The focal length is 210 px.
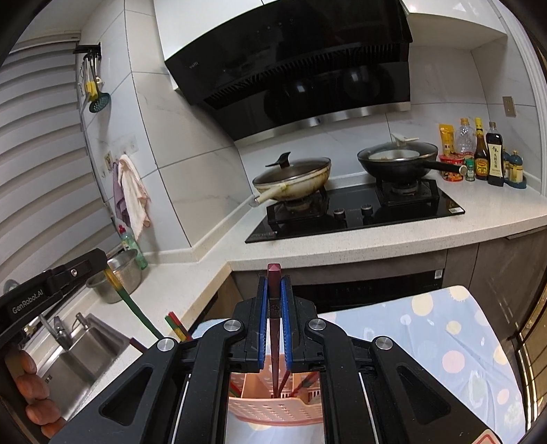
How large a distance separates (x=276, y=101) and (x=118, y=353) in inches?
41.58

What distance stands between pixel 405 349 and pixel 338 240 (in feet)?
1.171

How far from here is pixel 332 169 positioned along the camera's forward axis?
1.027 metres

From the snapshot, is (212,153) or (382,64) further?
(212,153)

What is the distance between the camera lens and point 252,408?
19.5 cm

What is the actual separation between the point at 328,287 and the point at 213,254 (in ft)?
1.364

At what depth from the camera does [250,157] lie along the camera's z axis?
1.132 m

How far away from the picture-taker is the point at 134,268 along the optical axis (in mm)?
670

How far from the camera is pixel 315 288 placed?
636mm

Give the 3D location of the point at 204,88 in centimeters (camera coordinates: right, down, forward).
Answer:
(-26.9, -52.6, 69.4)

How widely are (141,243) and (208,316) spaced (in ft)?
1.728

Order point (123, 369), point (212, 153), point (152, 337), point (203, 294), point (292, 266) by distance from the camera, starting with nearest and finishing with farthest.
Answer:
1. point (123, 369)
2. point (152, 337)
3. point (203, 294)
4. point (292, 266)
5. point (212, 153)

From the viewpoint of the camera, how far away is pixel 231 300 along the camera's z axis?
2.180ft

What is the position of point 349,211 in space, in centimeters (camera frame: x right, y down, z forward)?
(26.6, -3.8, 72.8)

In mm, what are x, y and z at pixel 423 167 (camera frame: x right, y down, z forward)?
(457, -173, 527)

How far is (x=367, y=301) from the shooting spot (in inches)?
23.57

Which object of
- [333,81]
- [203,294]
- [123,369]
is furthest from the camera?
[333,81]

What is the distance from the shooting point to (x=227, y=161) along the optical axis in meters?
1.023

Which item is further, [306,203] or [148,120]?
[306,203]

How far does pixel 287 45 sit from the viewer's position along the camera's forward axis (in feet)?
1.765

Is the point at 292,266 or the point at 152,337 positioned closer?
the point at 152,337

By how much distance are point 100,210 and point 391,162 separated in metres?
1.211

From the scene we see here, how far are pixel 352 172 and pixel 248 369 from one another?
106.1 cm
